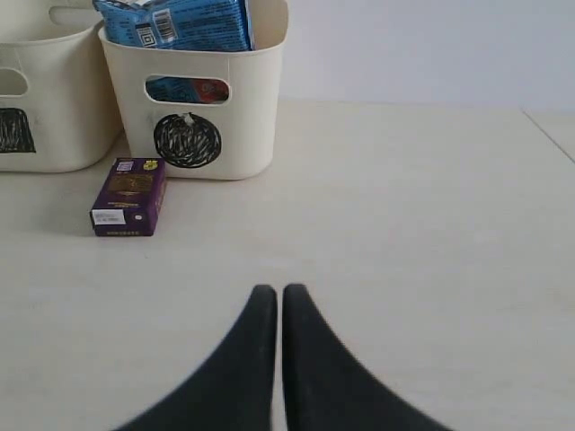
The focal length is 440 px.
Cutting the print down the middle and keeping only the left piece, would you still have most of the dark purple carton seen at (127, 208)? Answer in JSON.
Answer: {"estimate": "yes"}
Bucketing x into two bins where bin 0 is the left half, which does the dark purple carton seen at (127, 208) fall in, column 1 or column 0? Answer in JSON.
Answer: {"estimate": "column 0"}
